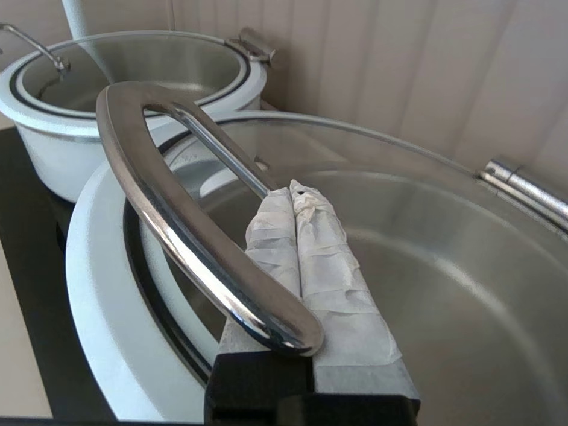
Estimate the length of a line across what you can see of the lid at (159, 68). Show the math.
Physical span ~ 29.2 cm
Edges: (16, 87), (244, 57)
Apparent span = sqrt((244 - 16)**2 + (87 - 57)**2) = 230 px
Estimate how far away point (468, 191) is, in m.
0.357
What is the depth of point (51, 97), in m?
0.485
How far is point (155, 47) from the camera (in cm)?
61.8
